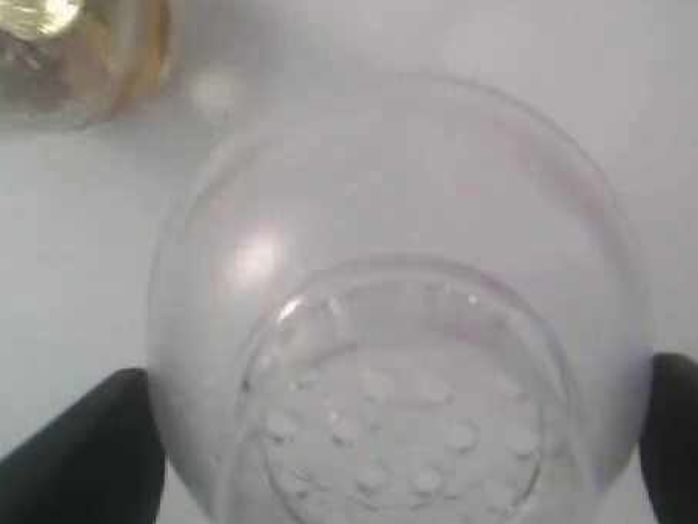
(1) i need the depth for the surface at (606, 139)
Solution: About 28.7 cm.
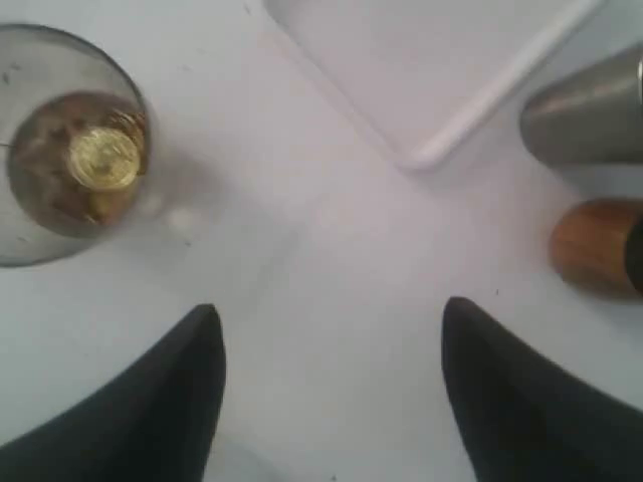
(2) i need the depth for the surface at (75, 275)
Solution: About 30.7 cm.
